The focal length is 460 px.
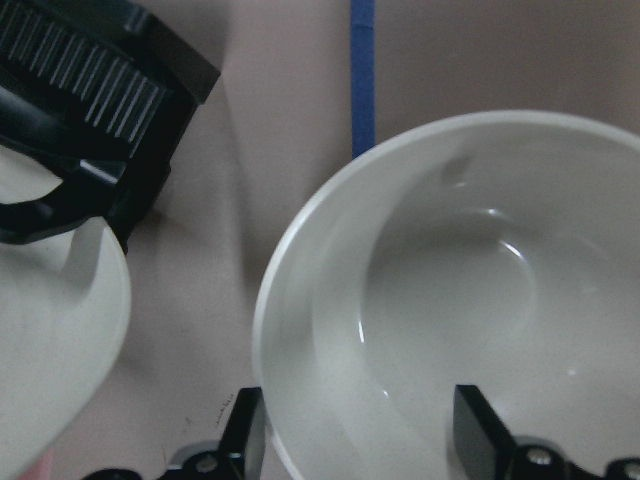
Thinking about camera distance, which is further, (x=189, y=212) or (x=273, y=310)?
(x=189, y=212)

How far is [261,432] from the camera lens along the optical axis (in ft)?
0.492

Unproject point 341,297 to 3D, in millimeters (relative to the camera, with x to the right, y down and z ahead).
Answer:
(8, 24, 201)

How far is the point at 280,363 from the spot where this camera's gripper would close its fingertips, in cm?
3.1

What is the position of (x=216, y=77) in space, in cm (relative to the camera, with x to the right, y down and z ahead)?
(-4.5, -6.9, 19.5)

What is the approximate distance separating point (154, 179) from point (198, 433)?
0.398 feet

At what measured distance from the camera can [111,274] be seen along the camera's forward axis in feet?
0.532

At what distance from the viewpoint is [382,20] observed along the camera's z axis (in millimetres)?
193

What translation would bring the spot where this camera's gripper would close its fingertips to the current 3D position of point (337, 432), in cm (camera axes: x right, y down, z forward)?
(-0.7, 1.6, 1.9)

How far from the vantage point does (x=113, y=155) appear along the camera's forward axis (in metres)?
0.181

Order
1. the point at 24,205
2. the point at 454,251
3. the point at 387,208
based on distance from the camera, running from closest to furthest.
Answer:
the point at 24,205 → the point at 387,208 → the point at 454,251

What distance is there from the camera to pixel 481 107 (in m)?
0.198

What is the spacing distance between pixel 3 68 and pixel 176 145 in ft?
0.238

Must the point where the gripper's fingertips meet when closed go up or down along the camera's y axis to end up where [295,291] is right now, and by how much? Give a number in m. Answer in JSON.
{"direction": "up", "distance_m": 0.039}

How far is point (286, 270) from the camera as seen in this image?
0.161m

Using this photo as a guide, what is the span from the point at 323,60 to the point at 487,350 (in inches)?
5.76

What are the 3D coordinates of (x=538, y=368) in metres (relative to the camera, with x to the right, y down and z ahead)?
(0.096, 0.056, 0.207)

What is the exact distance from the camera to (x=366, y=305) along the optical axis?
20.6 centimetres

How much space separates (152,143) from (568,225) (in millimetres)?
167

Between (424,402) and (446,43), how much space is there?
0.514 ft

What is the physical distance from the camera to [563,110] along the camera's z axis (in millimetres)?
198

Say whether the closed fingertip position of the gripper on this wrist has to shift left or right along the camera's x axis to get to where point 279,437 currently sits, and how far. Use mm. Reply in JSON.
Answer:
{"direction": "left", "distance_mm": 27}

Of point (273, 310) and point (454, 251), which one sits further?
point (454, 251)

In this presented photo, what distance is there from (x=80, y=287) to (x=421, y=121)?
0.490ft

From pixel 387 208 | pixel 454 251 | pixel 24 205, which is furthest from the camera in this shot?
pixel 454 251

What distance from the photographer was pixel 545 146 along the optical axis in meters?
0.144
